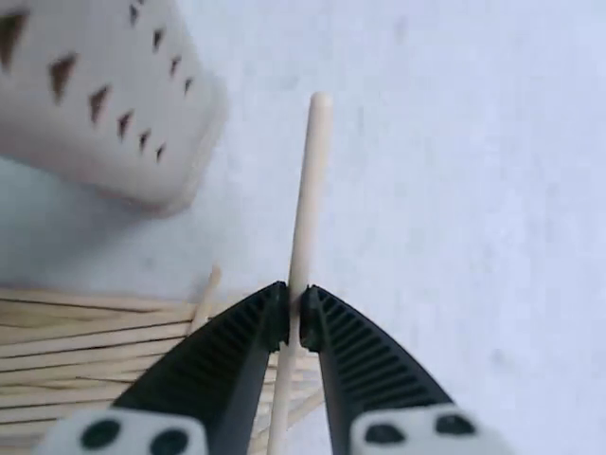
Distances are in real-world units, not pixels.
point (368,205) / point (93,426) distance: 6 inches
point (340,198) depth value: 8 inches
distance between point (302,91) and point (582,81): 6 inches
point (93,426) distance to camera: 3 inches
